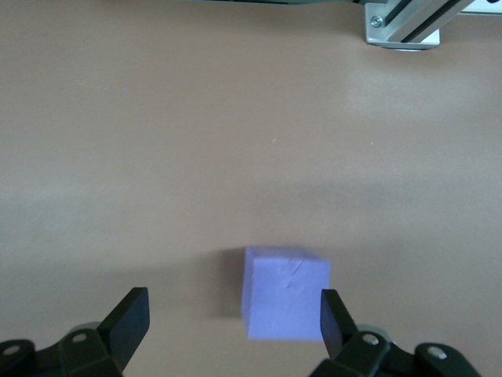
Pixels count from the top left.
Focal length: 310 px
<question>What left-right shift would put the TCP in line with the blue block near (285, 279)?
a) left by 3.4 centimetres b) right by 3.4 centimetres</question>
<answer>b)</answer>
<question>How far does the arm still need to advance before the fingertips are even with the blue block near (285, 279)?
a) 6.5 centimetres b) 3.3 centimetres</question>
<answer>a)</answer>
